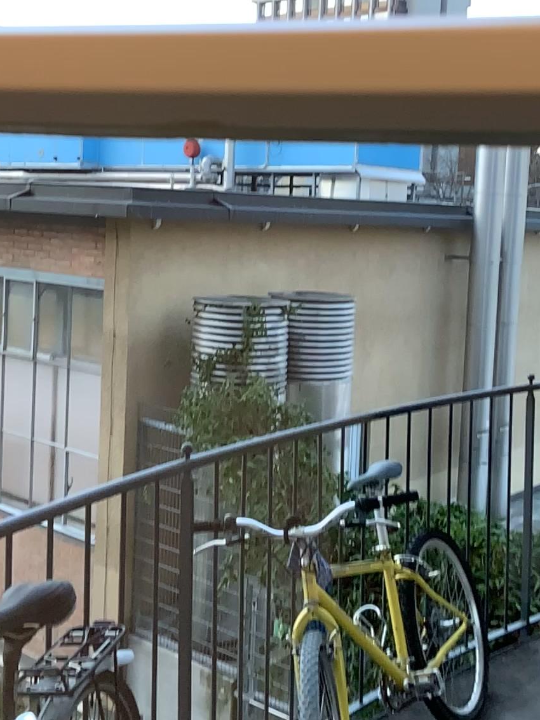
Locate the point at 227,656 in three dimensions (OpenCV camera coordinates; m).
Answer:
(-0.07, 0.48, 1.68)

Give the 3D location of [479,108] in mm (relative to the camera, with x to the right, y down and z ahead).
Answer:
(57, -69, 272)

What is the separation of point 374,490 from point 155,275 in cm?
70

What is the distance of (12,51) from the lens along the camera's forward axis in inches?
12.0

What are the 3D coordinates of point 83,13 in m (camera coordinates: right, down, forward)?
(-0.20, -0.37, 1.06)

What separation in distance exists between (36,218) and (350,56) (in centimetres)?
80

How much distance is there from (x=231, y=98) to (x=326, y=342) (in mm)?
1601

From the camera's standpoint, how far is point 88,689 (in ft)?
4.11

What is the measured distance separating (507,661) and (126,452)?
603 millimetres

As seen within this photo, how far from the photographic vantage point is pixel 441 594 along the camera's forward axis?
0.69 m

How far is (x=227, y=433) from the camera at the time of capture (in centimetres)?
158

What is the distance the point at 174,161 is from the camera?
4.45ft

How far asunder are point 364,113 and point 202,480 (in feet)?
4.14

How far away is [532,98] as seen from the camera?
262 mm

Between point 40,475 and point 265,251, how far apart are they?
635 mm

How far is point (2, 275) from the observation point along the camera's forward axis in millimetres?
951

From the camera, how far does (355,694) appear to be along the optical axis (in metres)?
0.77

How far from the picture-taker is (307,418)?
74.3 inches
